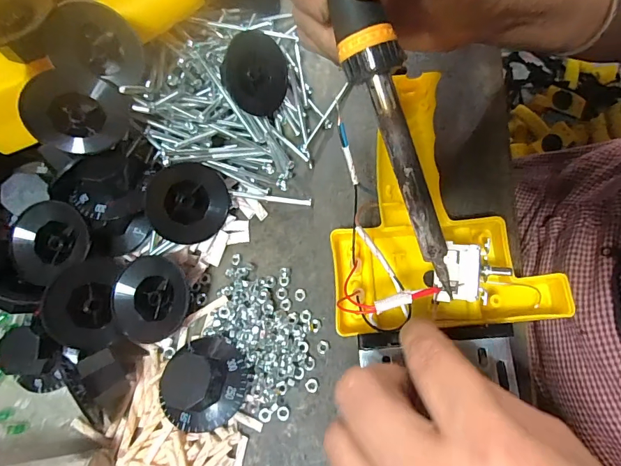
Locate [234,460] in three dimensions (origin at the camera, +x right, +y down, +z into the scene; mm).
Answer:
(-41, 123, 218)

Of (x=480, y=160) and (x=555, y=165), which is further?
(x=555, y=165)

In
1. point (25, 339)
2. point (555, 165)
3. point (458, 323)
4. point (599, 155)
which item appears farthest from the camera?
point (555, 165)

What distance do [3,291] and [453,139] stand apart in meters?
0.292

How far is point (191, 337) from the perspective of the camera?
9.65 inches

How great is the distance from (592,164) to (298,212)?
0.320 m

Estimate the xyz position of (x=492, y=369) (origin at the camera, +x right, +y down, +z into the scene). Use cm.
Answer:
(9.1, 6.8, 19.0)

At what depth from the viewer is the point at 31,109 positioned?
0.222 metres

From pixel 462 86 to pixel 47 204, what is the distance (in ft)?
0.918

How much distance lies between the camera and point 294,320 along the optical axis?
0.237 meters

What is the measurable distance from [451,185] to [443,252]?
98mm

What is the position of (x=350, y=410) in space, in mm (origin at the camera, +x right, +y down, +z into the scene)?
(14, 61, 135)

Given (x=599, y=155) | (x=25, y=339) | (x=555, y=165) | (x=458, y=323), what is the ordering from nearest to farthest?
(x=458, y=323) → (x=25, y=339) → (x=599, y=155) → (x=555, y=165)

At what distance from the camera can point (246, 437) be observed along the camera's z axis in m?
0.223

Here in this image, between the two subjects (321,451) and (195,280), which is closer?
(321,451)

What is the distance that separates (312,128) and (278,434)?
0.655 feet

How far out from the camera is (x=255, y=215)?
0.267 m

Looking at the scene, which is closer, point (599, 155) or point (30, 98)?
point (30, 98)

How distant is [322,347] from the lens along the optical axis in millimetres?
231

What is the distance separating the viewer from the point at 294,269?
25.1 centimetres

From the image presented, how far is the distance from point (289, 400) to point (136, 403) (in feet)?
0.283

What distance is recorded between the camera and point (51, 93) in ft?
0.744

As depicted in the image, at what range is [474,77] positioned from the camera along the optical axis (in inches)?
10.97
